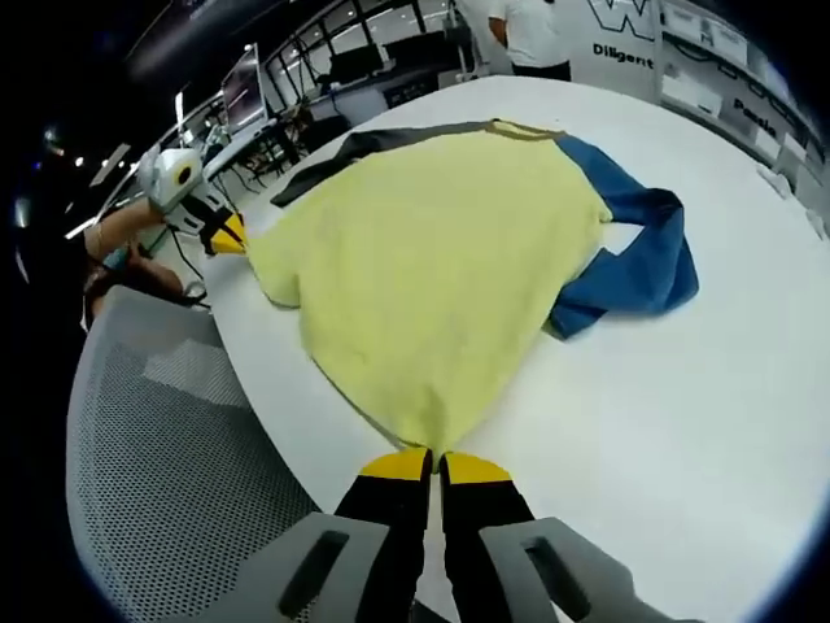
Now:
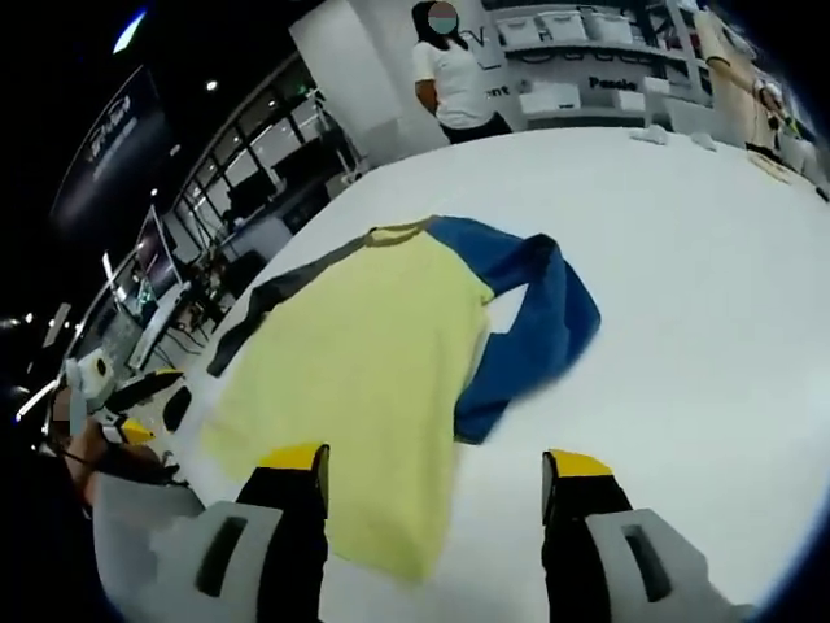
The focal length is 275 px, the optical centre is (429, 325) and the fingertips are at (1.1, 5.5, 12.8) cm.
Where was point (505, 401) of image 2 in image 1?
[602, 311]
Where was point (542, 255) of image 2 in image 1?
[665, 210]
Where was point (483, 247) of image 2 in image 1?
[609, 176]
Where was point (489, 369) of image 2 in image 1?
[594, 277]
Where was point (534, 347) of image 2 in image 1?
[641, 279]
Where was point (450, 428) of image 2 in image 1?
[545, 310]
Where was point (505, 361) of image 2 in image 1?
[610, 277]
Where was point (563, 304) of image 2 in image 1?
[676, 256]
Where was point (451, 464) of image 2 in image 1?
[524, 354]
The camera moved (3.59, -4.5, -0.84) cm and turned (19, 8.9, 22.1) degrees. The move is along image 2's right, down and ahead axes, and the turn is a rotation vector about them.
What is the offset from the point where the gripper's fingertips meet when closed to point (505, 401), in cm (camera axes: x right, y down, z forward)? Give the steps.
In image 1: (602, 311)
Lens distortion: too large to triangulate
Depth by eye ≈ 18.1 cm
Right of the camera ≈ 5.2 cm
Down from the camera ≈ 5.3 cm
From the fingertips = (right, down, depth) - fingertips = (5.2, 5.3, 18.1) - (1.1, 5.5, 12.8) = (4.1, -0.2, 5.3) cm
Between the fingers? no
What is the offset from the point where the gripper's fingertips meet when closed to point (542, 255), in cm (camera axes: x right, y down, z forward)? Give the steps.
In image 1: (665, 210)
Lens distortion: too large to triangulate
Depth by eye ≈ 23.6 cm
Right of the camera ≈ 10.6 cm
Down from the camera ≈ -6.6 cm
From the fingertips = (right, down, depth) - fingertips = (10.6, -6.6, 23.6) - (1.1, 5.5, 12.8) = (9.5, -12.1, 10.8) cm
Between the fingers? no
